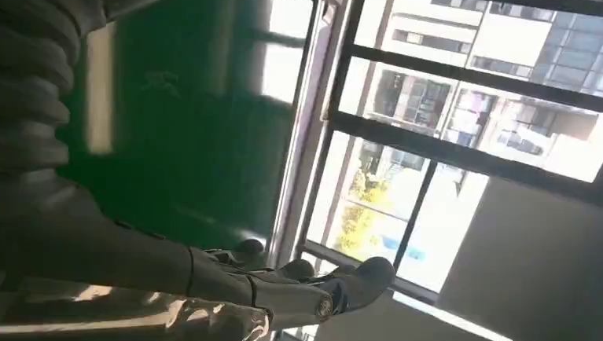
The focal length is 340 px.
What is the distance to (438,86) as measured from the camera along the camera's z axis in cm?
209.3

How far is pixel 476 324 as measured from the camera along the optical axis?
2.130 meters

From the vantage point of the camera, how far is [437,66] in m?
2.073

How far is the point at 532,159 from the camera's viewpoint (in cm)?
194.5

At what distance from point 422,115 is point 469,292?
1166 millimetres

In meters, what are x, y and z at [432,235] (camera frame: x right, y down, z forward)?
(0.878, 0.438, 2.274)

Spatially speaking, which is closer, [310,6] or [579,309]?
[310,6]

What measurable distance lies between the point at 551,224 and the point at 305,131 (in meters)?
1.553

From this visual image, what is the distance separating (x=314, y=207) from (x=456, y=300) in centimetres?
113.4

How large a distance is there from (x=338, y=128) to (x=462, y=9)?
1009mm

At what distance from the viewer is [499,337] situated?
209.0 cm

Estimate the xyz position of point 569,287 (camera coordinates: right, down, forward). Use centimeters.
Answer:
(153.4, 67.4, 191.0)

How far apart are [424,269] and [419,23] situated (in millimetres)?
1609

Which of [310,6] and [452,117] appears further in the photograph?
[452,117]

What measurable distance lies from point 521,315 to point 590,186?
85.4cm

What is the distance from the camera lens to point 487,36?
1.952m

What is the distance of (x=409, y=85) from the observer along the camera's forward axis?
7.075 ft

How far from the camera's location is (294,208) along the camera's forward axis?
7.987ft

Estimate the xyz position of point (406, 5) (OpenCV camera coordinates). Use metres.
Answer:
(0.642, -1.004, 2.087)

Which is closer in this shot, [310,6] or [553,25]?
[310,6]

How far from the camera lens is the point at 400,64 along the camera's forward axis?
7.064ft
